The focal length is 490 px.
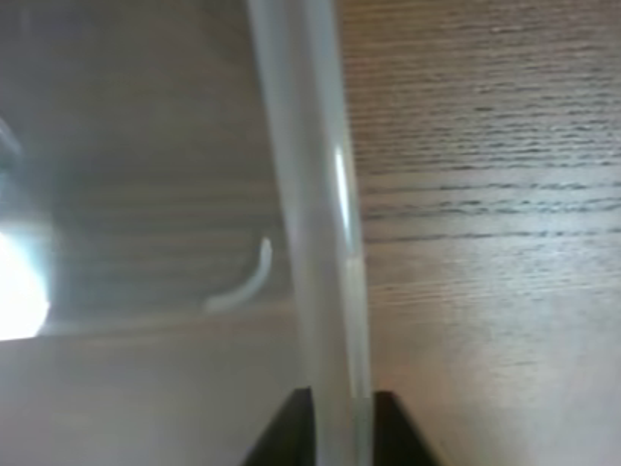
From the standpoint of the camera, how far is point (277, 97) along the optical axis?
145mm

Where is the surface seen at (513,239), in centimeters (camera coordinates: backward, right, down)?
(-17.8, 7.5, 0.2)

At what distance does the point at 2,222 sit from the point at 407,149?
13.6 centimetres

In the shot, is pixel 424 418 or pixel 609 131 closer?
pixel 609 131

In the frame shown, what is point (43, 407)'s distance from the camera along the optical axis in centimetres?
22.8

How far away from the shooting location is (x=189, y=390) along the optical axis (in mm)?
223

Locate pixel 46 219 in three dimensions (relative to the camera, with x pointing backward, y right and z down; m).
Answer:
(-0.168, -0.088, -0.005)

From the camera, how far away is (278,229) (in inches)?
6.78

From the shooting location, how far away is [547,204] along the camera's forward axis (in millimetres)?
169

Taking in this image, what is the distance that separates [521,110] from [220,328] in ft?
0.45

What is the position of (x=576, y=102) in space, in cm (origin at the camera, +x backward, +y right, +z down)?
(-14.7, 8.3, -4.1)

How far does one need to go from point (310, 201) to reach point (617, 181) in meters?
0.11

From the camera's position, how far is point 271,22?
5.25 inches

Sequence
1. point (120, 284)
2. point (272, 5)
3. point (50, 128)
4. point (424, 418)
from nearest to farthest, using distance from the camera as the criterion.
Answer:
point (272, 5) → point (50, 128) → point (120, 284) → point (424, 418)

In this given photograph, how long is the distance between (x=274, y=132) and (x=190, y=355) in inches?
4.23

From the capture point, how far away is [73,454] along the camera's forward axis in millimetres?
251

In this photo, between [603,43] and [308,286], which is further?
[308,286]

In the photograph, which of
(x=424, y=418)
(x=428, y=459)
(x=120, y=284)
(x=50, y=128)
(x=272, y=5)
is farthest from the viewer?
(x=424, y=418)

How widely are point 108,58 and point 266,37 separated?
0.146ft

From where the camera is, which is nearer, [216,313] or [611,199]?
[611,199]

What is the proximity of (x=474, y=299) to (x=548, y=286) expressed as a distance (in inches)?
1.18

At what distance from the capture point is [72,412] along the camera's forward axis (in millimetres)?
231

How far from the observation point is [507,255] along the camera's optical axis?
182 mm
